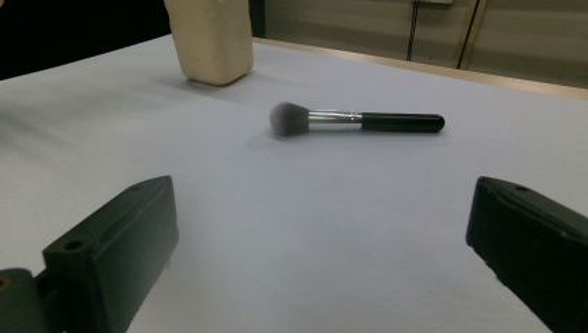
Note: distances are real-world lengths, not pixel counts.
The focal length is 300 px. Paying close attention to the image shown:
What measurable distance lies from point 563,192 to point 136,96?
0.440 meters

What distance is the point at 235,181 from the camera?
241 mm

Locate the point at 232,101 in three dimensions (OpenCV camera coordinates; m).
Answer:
(-0.072, -0.076, 0.357)

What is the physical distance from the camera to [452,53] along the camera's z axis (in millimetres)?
1335

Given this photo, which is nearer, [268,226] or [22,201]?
[268,226]

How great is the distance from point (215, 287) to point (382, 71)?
36.2 cm

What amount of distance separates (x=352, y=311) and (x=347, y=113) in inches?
7.25

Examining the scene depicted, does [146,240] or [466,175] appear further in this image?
[466,175]

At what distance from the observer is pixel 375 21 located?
1.416 meters

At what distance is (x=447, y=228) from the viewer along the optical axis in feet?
0.639

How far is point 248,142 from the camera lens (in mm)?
286

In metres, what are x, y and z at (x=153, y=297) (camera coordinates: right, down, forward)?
(-0.077, 0.072, 0.164)

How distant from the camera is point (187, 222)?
207 mm

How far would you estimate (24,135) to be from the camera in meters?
0.310

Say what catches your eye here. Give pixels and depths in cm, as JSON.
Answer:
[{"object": "brush", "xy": [354, 120], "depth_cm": 28.6}]

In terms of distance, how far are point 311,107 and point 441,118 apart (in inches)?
5.27

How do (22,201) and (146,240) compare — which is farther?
(22,201)

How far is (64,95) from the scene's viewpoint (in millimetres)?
389
